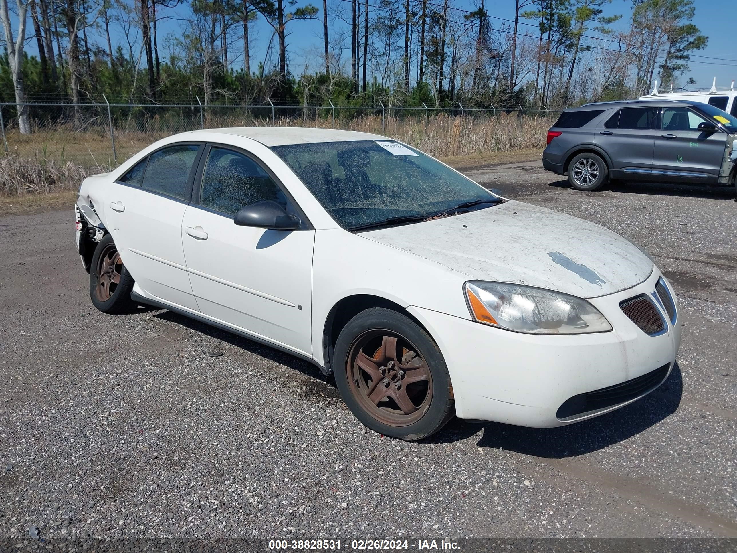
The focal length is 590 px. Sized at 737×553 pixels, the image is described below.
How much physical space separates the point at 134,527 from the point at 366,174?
2.42m

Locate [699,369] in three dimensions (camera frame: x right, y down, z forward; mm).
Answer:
(2271, 638, 4062)

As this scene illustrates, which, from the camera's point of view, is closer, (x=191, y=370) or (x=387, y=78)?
(x=191, y=370)

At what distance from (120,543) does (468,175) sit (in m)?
13.9

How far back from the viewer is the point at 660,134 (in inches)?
435

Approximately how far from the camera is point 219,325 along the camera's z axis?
161 inches

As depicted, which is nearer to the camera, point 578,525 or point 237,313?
point 578,525

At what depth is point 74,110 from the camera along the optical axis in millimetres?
23062

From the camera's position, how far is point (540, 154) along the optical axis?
853 inches

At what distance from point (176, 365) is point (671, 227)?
7436 mm

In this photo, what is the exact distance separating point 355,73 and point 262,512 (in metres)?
42.1

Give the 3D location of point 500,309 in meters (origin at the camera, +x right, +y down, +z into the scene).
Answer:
(0.62, 0.15, 2.77)

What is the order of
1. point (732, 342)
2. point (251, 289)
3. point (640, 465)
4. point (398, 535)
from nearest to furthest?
1. point (398, 535)
2. point (640, 465)
3. point (251, 289)
4. point (732, 342)

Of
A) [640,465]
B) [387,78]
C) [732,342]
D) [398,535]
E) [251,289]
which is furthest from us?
[387,78]

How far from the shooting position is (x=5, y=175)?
1144 centimetres

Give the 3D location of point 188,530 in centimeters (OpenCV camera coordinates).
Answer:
(-77, 109, 254)

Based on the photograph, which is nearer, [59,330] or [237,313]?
[237,313]

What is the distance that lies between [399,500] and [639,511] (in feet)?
3.51

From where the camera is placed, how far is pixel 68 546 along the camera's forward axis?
246cm

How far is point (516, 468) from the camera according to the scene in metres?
2.99

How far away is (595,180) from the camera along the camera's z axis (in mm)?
11945

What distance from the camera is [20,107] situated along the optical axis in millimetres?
23094

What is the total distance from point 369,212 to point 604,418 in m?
1.82
